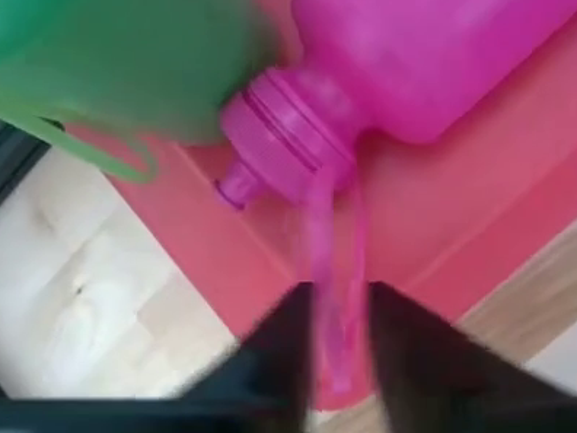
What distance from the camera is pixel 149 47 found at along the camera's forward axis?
11.9cm

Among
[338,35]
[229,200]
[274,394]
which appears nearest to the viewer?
[274,394]

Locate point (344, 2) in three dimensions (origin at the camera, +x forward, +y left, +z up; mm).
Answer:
(142, -17, 65)

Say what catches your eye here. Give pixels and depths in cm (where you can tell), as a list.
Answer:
- pink bottle (445, 41): 13.8 cm
- green bottle (51, 12): 9.4 cm
- thin pink strap (340, 268)

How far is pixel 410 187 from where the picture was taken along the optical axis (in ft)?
0.663

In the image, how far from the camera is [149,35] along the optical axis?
4.58 inches

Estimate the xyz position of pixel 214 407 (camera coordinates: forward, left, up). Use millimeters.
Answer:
(35, 5, -14)

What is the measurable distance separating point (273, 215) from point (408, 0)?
0.362 ft

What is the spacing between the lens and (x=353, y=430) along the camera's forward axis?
20.8 cm

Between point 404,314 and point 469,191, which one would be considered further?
point 469,191

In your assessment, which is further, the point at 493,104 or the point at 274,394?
the point at 493,104

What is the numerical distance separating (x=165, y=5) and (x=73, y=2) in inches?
0.97

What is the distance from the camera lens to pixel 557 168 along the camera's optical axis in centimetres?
18.5

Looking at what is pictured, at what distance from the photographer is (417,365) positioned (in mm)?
70

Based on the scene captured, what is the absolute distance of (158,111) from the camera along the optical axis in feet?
0.489

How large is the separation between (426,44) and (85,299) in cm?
20.3

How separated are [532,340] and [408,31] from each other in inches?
5.25

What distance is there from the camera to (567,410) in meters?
0.038
